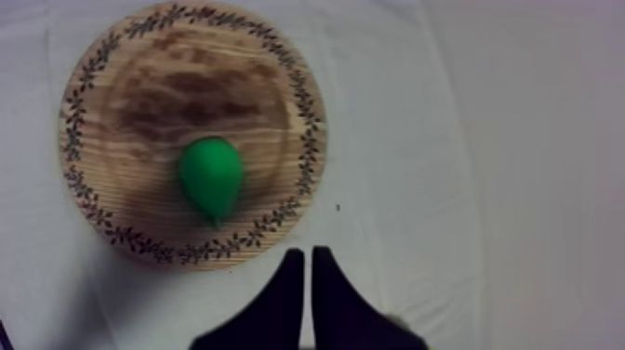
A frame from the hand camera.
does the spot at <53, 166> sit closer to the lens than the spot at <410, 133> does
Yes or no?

yes

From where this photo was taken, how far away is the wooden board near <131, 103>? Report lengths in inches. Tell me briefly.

Maybe 13.3 in.

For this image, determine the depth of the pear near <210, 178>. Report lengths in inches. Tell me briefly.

I'd estimate 12.8 in.

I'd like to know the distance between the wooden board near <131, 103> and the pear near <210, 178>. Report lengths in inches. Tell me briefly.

Approximately 5.0 in.

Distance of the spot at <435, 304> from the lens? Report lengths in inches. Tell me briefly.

19.8 in.

